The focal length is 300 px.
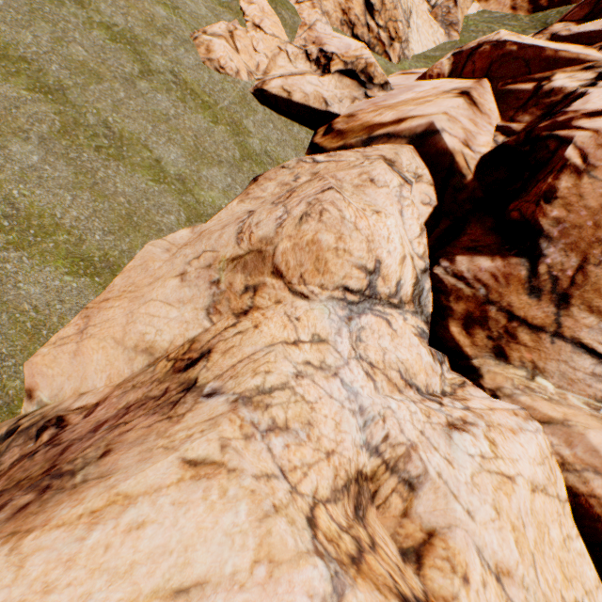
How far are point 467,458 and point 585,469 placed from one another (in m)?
2.33

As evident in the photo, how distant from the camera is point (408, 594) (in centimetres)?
250

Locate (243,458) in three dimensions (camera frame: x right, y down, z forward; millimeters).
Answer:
(-542, 1476, 2820)

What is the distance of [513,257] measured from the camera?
6.19m

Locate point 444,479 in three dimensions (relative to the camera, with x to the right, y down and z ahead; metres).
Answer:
(1.86, 2.32, 3.91)

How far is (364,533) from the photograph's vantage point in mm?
2973

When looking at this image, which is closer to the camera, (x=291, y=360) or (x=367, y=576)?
(x=367, y=576)

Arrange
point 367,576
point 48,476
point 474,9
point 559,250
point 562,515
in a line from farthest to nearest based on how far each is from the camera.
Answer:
point 474,9 → point 559,250 → point 562,515 → point 48,476 → point 367,576

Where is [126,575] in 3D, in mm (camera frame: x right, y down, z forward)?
(-1108, 1742, 1912)

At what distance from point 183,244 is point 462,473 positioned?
281 inches

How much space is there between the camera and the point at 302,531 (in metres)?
2.32

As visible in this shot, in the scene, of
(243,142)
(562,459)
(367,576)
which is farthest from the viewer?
(243,142)

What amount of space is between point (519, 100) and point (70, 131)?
13.3 meters

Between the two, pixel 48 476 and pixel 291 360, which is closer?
pixel 48 476

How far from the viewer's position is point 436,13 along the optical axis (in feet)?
65.1

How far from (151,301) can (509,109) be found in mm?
12485

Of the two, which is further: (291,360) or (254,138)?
(254,138)

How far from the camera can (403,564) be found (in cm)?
309

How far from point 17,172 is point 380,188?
26.4ft

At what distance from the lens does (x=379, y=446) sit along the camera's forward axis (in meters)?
4.14

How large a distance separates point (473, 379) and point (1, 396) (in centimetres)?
917

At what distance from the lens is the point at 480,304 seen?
249 inches

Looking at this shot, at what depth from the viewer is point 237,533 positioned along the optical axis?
2.16 meters
